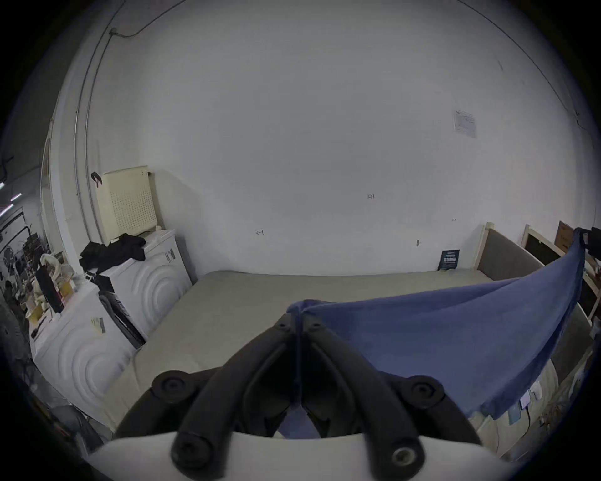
Going straight from the bed at pixel x=247, y=298 to the point at x=239, y=253 covers 355 millimeters.
Seen from the camera, the bed at pixel x=247, y=298 lies at a depth of 888 millimeters.
The Euclidean distance from the point at x=285, y=277 to the point at x=197, y=235 measures 689 millimeters.
The direct distance between the point at x=296, y=259 and the point at x=293, y=157 works out to 598 millimeters.
The distance of the point at x=262, y=261 from the point at x=239, y=237 is about 214 millimeters.
